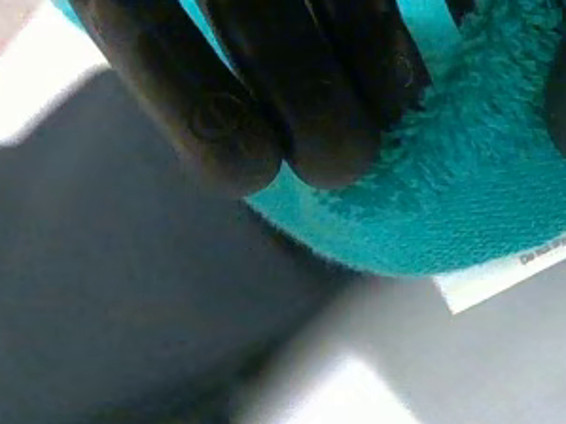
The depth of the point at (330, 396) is 223mm.
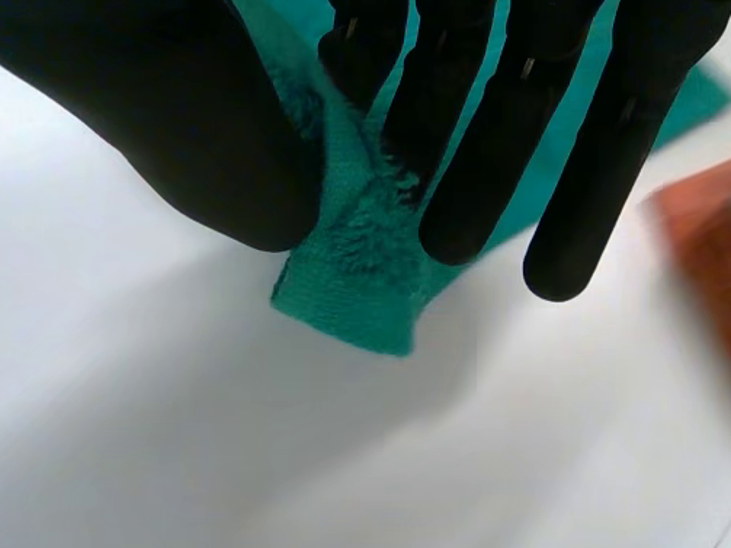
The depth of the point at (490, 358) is 216mm.
